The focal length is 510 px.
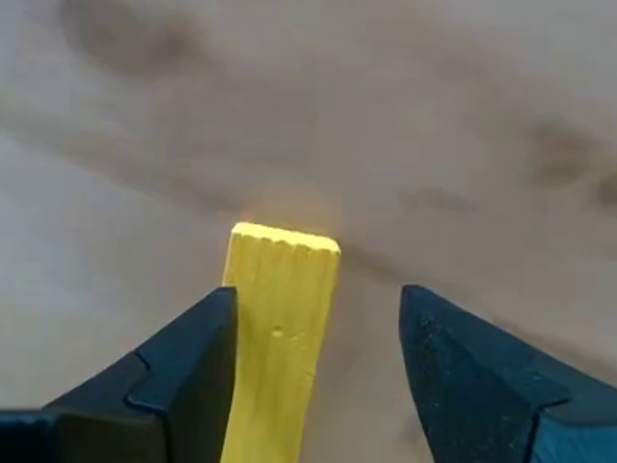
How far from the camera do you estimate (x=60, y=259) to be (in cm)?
11.6

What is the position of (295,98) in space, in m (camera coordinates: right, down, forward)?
(-0.003, -0.030, 0.113)

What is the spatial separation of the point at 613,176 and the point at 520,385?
7.7 centimetres

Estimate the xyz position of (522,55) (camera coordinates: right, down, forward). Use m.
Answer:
(0.047, -0.039, 0.115)

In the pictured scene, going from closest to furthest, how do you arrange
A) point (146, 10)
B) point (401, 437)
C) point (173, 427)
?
point (173, 427), point (146, 10), point (401, 437)

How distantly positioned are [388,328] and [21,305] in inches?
3.49

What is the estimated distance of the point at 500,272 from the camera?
0.124m

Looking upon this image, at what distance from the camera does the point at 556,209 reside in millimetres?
122

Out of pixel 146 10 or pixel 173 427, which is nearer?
pixel 173 427

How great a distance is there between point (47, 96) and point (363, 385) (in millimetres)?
101

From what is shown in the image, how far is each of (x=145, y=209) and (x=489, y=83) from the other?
83 millimetres

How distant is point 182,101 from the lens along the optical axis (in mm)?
112

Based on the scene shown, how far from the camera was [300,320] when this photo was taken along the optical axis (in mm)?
110

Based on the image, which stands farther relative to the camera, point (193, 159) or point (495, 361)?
point (193, 159)

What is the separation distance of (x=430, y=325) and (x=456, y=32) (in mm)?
66

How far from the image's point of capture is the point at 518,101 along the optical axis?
11.7 cm

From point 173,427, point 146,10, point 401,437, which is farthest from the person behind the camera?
point 401,437

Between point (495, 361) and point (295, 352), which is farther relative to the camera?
point (295, 352)

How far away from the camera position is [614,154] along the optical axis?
0.121 metres

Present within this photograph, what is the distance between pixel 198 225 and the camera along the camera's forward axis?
11.7cm

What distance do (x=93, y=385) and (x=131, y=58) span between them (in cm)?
7.5

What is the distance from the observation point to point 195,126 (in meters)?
0.113

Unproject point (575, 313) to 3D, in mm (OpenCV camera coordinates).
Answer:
(64, 20, 127)
